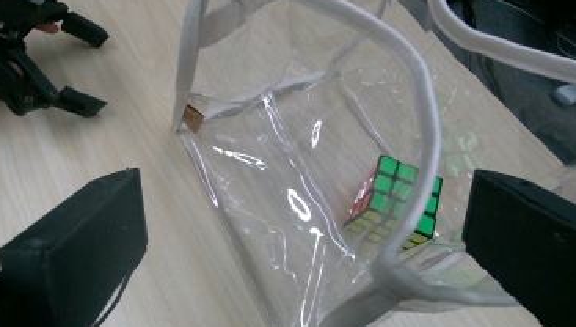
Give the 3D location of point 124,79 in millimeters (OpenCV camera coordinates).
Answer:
(-175, -90, 355)

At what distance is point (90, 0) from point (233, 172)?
284mm

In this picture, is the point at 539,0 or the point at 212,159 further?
the point at 539,0

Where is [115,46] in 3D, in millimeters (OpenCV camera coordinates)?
(-194, -132, 371)

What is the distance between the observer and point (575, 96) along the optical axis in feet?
4.965

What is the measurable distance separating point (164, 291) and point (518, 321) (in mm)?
312

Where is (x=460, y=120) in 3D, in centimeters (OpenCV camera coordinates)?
(21.0, -5.3, 42.1)

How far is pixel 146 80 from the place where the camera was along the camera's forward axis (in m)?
0.358

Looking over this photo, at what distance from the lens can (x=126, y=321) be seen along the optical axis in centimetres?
25.6

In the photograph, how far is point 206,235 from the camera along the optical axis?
0.973 feet

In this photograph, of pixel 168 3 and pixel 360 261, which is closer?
pixel 360 261

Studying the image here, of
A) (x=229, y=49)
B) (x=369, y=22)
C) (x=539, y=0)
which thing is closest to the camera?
(x=369, y=22)

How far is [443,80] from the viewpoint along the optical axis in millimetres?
447

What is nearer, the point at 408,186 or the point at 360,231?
the point at 408,186

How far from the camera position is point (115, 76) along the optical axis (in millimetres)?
354

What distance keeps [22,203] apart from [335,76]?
0.340m

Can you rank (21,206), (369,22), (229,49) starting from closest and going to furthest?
(369,22)
(21,206)
(229,49)

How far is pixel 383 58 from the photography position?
1.448ft

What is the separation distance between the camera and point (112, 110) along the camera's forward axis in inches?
13.19

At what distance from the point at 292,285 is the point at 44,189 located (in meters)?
0.230

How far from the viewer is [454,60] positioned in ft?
1.545

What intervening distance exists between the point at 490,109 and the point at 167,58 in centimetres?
40.2
